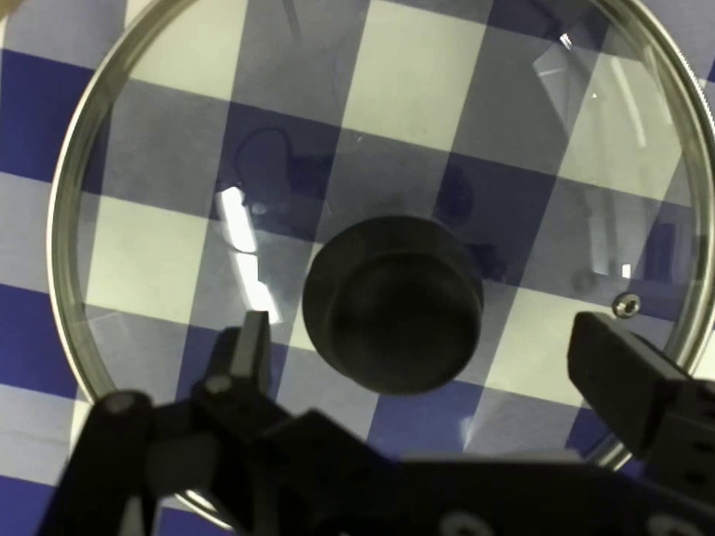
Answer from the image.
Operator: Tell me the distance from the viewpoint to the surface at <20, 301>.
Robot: 213 millimeters
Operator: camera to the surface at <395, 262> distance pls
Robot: 164 millimeters
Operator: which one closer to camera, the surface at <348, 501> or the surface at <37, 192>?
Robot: the surface at <348, 501>
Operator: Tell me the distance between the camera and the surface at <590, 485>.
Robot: 94 millimeters
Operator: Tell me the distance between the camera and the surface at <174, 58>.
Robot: 192 millimeters
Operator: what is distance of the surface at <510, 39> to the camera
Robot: 198 millimeters
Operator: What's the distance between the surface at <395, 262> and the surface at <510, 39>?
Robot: 96 millimeters
